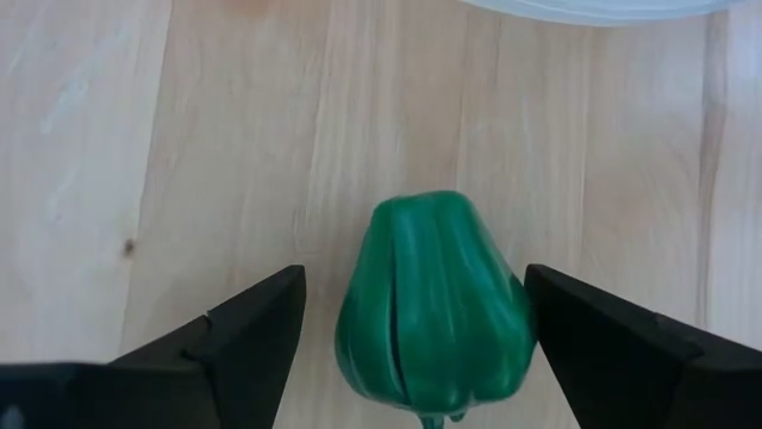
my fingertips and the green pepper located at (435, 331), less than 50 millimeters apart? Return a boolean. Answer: True
